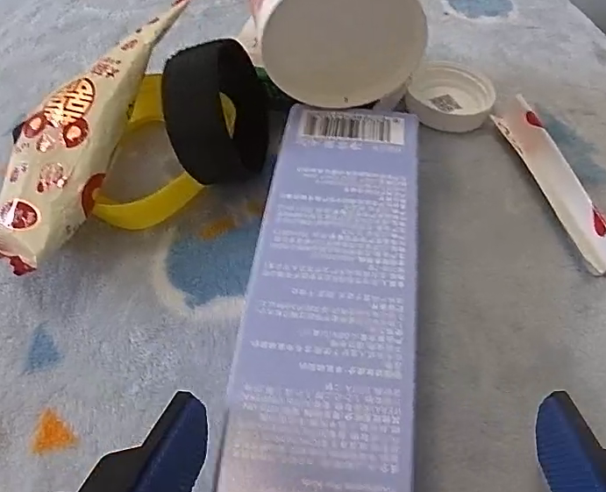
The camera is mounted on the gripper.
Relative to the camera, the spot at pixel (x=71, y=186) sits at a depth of 166 mm.
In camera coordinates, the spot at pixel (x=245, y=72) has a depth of 188 mm.
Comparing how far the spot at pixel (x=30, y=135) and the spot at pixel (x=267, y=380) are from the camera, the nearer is the spot at pixel (x=267, y=380).
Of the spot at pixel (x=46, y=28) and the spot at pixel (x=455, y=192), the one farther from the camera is the spot at pixel (x=46, y=28).
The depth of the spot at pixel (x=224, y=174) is 181 mm.
